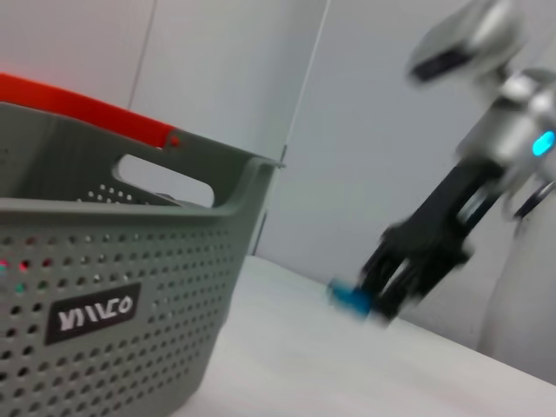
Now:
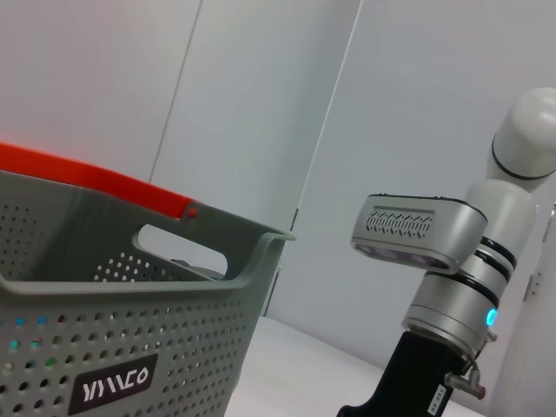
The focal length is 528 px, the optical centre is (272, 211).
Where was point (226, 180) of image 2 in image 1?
[210, 112]
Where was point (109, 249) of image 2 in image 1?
[87, 181]
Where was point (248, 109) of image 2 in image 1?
[233, 36]
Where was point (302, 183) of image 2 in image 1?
[290, 118]
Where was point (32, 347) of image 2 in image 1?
[0, 272]
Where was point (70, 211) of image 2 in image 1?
[44, 140]
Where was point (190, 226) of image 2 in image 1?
[173, 155]
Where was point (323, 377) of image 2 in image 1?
[311, 312]
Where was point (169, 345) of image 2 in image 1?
[153, 274]
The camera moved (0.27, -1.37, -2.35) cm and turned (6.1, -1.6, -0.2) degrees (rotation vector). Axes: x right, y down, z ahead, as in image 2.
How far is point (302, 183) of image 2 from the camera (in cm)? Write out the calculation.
In image 1: (290, 118)
Lens distortion: small
With the camera's turn undone = (290, 118) rotated by (-6.1, 1.6, 0.2) degrees = (305, 175)
Parallax in y = 175 - 183 = -8 px, too small to triangulate
Depth ~ 98.3 cm
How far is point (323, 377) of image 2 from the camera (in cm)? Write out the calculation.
In image 1: (311, 312)
Lens distortion: small
With the camera's turn undone = (311, 312) rotated by (-6.1, 1.6, 0.2) degrees = (327, 372)
Parallax in y = 372 - 377 = -5 px, too small to triangulate
Depth ~ 73.8 cm
